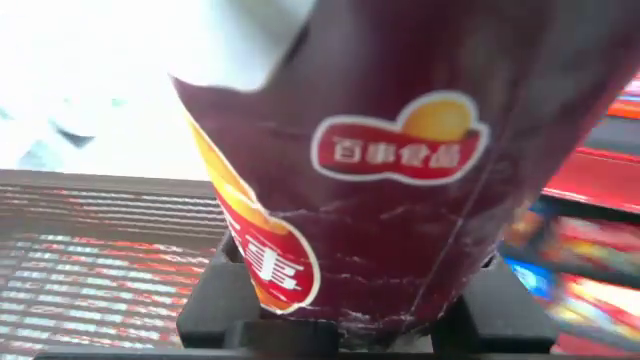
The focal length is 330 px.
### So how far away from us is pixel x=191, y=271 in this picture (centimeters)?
about 34.1 centimeters

